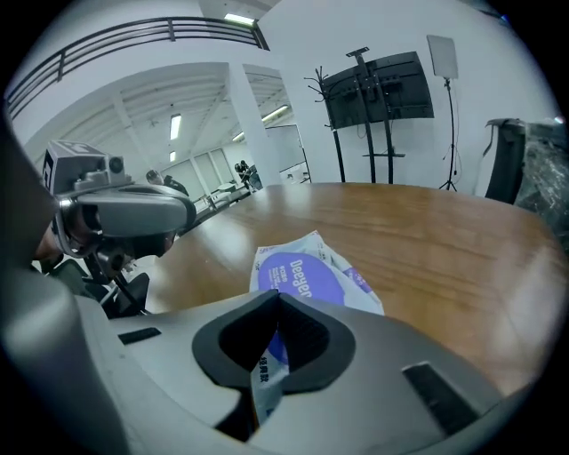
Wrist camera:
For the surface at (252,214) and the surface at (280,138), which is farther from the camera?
the surface at (280,138)

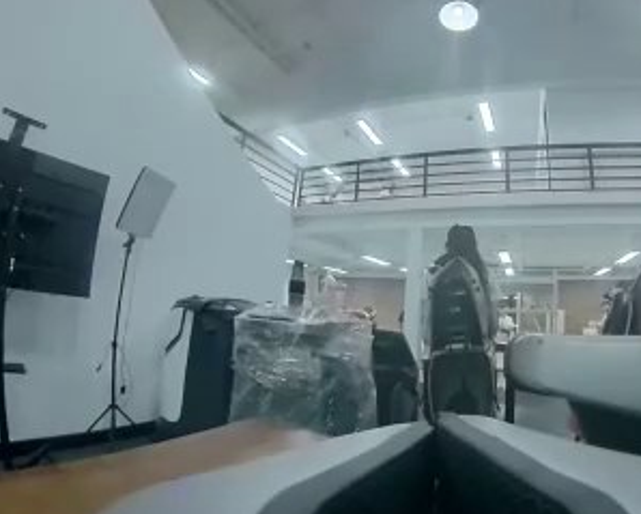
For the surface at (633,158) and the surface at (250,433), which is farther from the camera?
the surface at (633,158)

